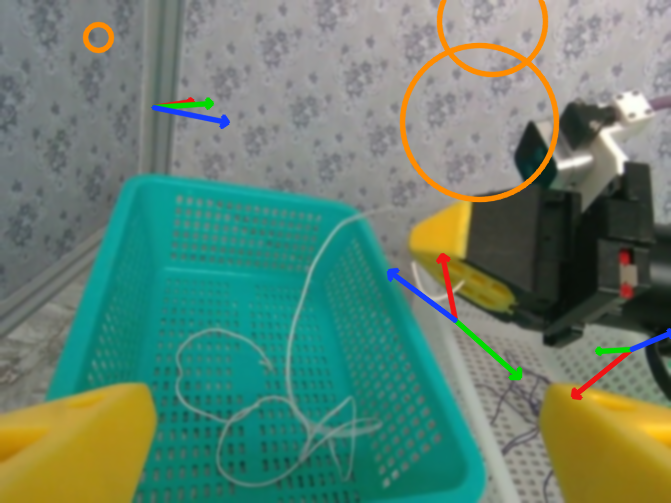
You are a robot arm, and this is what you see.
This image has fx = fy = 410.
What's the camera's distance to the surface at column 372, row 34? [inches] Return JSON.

{"estimate_in": 20.0}

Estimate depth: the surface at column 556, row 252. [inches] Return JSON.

{"estimate_in": 7.8}

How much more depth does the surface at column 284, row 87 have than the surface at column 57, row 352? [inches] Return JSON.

{"estimate_in": 7.8}

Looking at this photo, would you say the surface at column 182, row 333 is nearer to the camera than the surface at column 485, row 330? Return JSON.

{"estimate": true}

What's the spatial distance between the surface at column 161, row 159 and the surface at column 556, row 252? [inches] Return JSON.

{"estimate_in": 23.1}

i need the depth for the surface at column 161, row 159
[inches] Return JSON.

{"estimate_in": 24.6}

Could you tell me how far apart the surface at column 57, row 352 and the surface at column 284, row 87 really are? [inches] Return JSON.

{"estimate_in": 16.1}

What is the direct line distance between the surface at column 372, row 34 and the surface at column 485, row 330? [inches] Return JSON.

{"estimate_in": 16.1}

